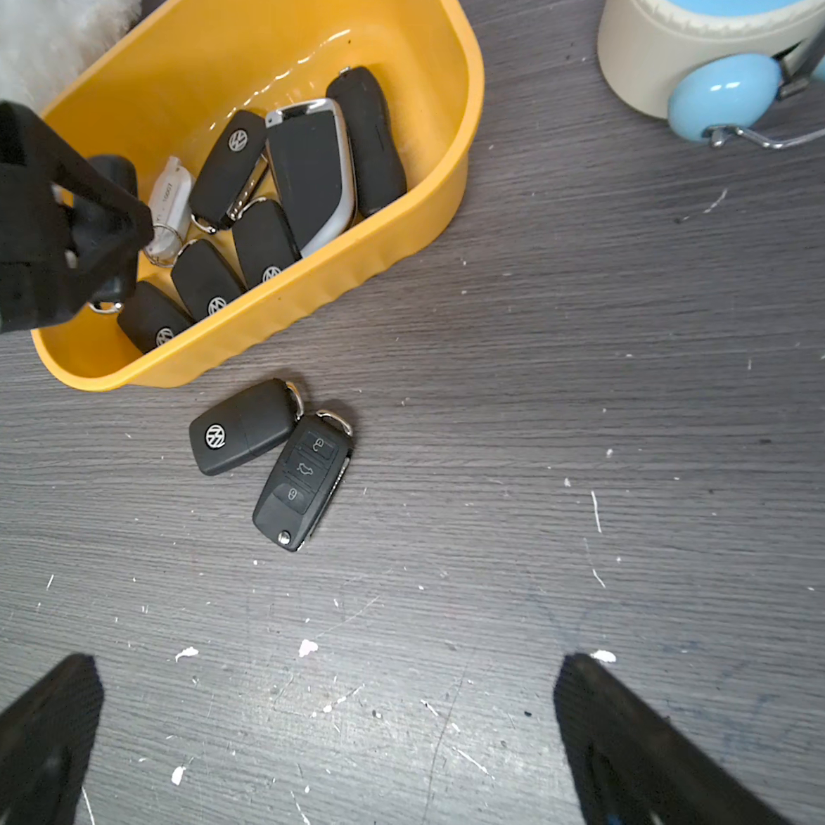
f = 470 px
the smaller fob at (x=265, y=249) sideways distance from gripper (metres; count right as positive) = -0.04
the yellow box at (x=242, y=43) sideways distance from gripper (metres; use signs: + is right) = -0.06
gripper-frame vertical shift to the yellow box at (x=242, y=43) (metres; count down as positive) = -0.14
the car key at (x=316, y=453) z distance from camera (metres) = 0.24
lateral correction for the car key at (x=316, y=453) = left
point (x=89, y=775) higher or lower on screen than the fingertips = lower
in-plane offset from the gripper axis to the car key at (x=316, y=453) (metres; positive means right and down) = [-0.02, 0.04]
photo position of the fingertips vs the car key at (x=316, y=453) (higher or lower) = lower
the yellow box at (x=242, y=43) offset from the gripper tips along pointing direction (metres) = 0.25
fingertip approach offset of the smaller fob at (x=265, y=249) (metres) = 0.20
